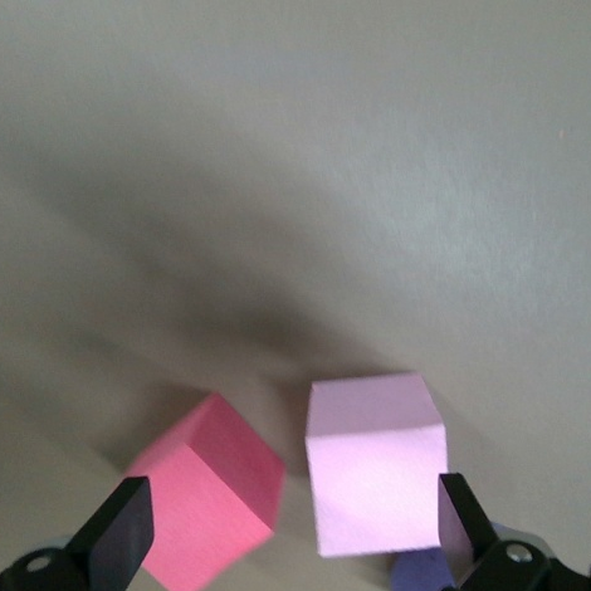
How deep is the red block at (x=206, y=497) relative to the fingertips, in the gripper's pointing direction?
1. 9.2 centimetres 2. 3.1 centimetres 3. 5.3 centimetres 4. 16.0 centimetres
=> 3. 5.3 centimetres
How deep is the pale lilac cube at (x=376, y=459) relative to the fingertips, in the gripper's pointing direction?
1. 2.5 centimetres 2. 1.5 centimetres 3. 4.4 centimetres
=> 3. 4.4 centimetres
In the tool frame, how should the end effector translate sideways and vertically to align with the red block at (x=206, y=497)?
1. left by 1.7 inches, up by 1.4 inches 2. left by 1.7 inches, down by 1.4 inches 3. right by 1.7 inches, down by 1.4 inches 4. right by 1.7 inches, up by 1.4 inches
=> 2. left by 1.7 inches, down by 1.4 inches
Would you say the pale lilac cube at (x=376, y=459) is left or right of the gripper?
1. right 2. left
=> 1. right
